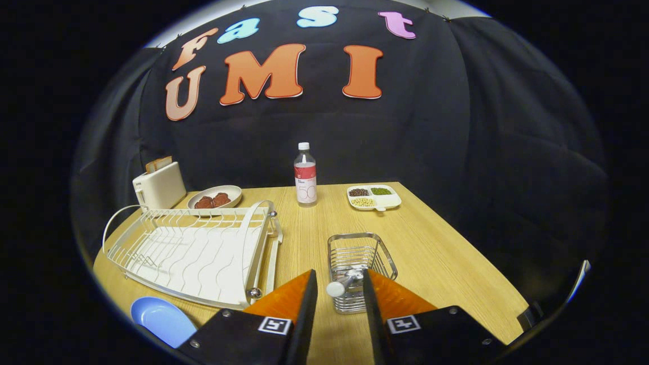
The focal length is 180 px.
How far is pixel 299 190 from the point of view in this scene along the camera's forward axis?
0.488m

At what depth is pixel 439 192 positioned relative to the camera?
2.528ft

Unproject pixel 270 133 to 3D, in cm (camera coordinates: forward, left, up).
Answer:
(67.5, 20.9, 21.9)

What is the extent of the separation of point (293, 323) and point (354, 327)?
16.1 centimetres

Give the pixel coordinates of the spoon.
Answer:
[335, 289]

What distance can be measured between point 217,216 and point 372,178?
60.0cm

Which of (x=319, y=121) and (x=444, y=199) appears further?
(x=444, y=199)

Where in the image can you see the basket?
(360, 263)

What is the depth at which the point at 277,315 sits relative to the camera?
0.074 meters

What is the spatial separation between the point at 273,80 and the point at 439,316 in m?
0.797

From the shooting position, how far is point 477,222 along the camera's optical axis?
0.598m

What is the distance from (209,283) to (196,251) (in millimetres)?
116

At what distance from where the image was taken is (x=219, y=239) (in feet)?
1.128

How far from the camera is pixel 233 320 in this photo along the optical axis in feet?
0.192

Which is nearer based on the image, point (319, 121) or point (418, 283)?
point (418, 283)

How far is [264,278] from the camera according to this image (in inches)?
9.87

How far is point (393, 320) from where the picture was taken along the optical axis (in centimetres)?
5.9

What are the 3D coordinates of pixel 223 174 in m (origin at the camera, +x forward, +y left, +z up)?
(0.729, 0.442, 0.049)

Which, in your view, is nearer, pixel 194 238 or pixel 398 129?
pixel 194 238
